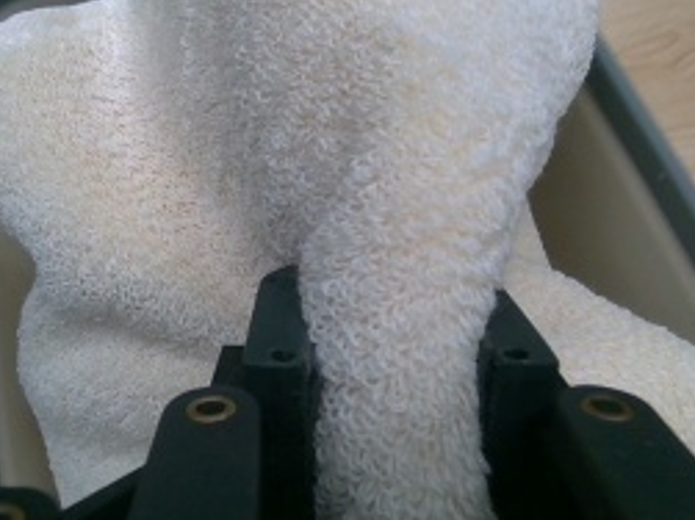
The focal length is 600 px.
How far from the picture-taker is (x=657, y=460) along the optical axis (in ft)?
0.20

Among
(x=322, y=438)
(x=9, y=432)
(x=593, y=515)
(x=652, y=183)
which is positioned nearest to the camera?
(x=593, y=515)

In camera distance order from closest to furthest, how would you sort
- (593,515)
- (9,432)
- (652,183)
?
(593,515)
(9,432)
(652,183)

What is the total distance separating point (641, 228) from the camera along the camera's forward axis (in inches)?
7.10

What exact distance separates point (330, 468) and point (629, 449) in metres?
0.04

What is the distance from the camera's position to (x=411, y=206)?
0.08 metres

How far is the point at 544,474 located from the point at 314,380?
0.03 metres

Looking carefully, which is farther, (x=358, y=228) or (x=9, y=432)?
(x=9, y=432)

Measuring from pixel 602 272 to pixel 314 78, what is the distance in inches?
5.81

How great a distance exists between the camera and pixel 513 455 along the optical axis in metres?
0.08

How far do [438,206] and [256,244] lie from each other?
3.3 cm

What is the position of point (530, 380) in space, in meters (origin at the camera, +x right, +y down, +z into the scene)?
(0.023, 0.015, 0.077)

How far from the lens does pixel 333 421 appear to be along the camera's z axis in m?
0.08

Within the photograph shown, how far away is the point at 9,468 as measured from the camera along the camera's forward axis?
0.460 ft

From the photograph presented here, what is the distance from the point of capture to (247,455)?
0.206ft

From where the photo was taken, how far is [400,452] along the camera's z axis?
7.6 centimetres

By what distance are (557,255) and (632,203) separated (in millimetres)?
48

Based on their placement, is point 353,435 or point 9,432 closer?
point 353,435

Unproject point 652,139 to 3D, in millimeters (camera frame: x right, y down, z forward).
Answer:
(84, -33, 172)

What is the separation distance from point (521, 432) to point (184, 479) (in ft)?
0.14

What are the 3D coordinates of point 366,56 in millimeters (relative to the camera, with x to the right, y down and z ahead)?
(3, -29, 87)

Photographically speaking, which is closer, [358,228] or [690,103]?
[358,228]

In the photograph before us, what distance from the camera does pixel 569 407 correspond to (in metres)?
0.07
